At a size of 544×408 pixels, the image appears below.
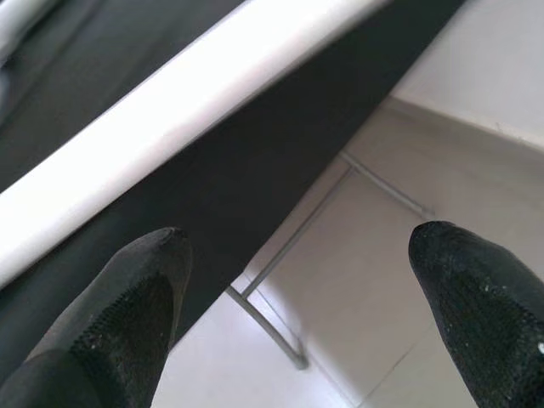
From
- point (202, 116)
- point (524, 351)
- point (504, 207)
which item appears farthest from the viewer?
point (504, 207)

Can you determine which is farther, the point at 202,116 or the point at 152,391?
the point at 202,116

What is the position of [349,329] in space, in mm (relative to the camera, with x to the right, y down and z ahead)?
(174, 293, 784)

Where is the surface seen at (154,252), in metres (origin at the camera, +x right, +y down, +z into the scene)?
(-0.027, 0.012, 0.079)

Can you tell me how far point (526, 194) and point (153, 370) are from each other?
0.91m

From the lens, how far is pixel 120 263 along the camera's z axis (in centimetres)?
7.4

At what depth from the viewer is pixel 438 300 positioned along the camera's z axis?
82 mm

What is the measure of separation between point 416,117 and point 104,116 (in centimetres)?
84.9

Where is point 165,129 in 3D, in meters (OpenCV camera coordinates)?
(-0.045, -0.030, 0.144)

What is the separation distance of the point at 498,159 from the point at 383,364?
1.747ft

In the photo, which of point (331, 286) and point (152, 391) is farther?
point (331, 286)

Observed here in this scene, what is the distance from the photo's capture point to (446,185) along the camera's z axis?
2.672ft

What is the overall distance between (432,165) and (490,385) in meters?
0.86

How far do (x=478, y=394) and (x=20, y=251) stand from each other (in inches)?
7.07

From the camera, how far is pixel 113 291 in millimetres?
65

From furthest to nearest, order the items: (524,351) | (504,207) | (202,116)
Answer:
1. (504,207)
2. (202,116)
3. (524,351)

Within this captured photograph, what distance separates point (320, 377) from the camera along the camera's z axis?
0.78m

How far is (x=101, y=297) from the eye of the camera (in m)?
0.06

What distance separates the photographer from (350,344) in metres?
0.77

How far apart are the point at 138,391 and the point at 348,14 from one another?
0.473ft

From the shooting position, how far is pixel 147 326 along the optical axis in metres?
0.07

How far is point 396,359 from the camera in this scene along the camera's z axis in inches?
28.35

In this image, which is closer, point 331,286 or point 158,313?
point 158,313
